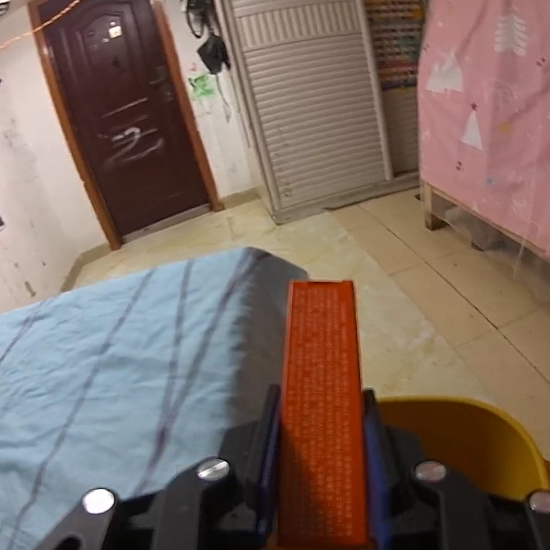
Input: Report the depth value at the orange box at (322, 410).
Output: about 4.0 in
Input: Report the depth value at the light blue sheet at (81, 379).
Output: about 9.1 in
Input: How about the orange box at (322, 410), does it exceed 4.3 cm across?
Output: no
